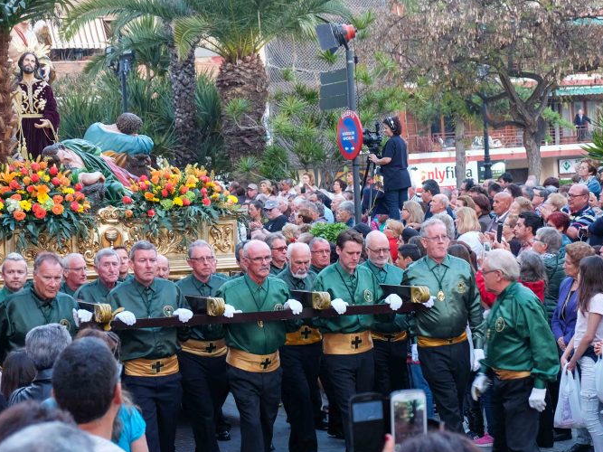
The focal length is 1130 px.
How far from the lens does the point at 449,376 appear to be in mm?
9096

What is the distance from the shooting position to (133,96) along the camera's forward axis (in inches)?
1085

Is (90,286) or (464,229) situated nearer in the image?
(90,286)

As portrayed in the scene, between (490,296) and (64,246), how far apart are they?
14.4 ft

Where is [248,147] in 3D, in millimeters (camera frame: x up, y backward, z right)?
(1722, -25023, -1175)

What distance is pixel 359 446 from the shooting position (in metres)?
3.65

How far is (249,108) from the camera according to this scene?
24377 millimetres

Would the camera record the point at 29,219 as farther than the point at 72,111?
No

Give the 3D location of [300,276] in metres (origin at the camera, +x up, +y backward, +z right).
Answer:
(-0.44, -10.02, -0.01)

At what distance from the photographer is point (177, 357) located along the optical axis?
30.3 feet

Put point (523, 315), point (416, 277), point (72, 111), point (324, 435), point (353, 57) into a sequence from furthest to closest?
1. point (72, 111)
2. point (353, 57)
3. point (324, 435)
4. point (416, 277)
5. point (523, 315)

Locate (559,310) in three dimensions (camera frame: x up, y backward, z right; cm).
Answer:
(-75, -999, 228)

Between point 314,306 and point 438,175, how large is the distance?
3695 cm

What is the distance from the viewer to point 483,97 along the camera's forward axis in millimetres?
34758

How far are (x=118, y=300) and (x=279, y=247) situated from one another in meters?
2.41

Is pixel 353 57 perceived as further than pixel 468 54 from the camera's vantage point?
No

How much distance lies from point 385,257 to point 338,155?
674 inches

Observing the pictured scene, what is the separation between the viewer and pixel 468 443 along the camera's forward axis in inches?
134

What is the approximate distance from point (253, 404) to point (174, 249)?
3.86 metres

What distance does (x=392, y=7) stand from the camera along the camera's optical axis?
3523 cm

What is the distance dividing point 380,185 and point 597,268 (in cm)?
867

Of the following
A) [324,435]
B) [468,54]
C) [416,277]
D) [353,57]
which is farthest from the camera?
[468,54]

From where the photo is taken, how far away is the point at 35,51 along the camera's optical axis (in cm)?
1350
